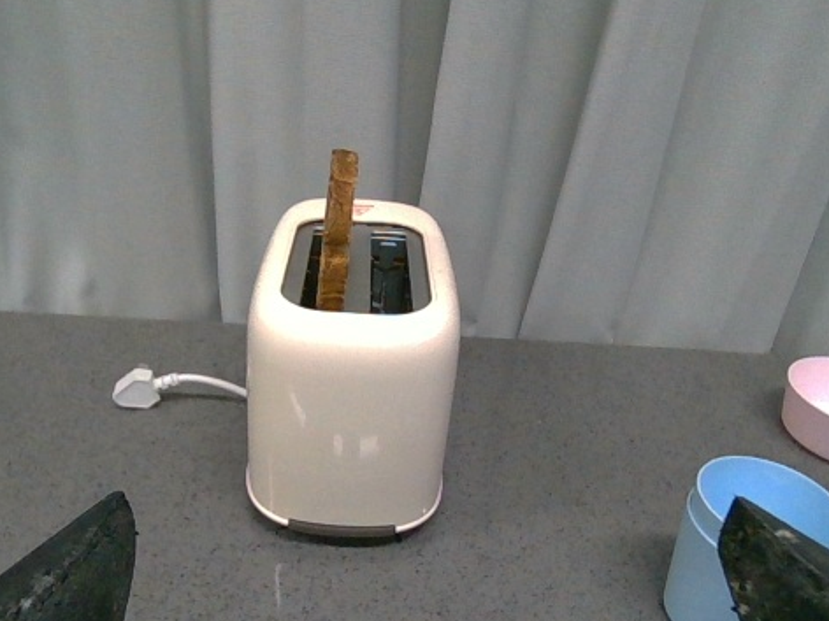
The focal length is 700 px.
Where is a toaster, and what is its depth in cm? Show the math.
Pixel: (353, 392)
Endpoints: (248, 365), (455, 371)
Size in the image = √((455 - 248)² + (371 - 365)²) = 207 px
Physical size ≈ 12.2 cm
Depth = focal length × physical size / size in the image = 700 × 12.2 / 207 = 41.3 cm
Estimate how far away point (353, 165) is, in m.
0.395
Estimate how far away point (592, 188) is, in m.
0.617
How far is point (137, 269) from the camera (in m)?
0.700
